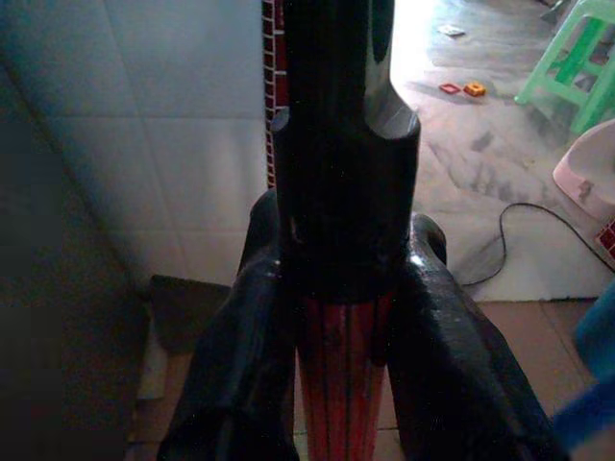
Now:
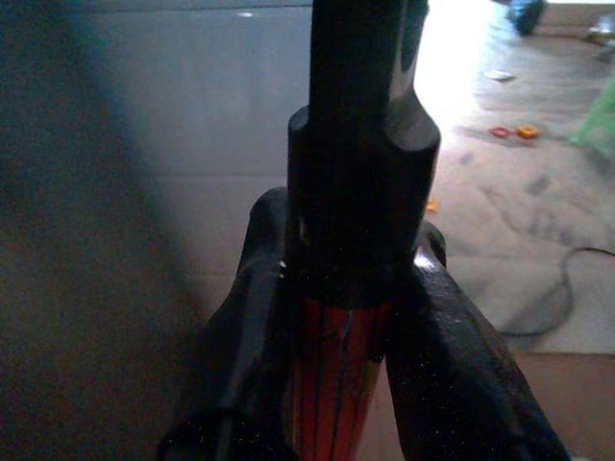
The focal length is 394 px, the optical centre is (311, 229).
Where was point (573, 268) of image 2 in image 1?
[509, 222]
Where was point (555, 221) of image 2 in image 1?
[496, 177]
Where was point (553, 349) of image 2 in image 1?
[486, 298]
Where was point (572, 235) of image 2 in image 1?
[510, 191]
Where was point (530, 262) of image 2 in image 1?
[471, 217]
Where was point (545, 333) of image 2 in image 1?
[480, 284]
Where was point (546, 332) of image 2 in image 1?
[481, 283]
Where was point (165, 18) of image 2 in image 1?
out of view
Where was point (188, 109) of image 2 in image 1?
[100, 37]
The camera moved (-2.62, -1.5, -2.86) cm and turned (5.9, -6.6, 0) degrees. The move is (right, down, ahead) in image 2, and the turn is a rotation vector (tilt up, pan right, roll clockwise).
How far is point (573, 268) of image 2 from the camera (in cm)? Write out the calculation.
Same point in image 1: (509, 222)
Lens distortion: small
Without the rotation = (509, 222) rotated by (-5.9, 6.6, 0) degrees = (571, 264)
Disparity in y = 264 - 268 = -4 px, too small to triangulate
Depth by eye ≈ 111.6 cm
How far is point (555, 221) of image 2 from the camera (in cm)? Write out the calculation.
Same point in image 1: (496, 177)
Lens distortion: small
Without the rotation = (496, 177) rotated by (-5.9, 6.6, 0) degrees = (553, 216)
Disparity in y = 216 - 221 = -5 px, too small to triangulate
Depth by eye ≈ 126.9 cm
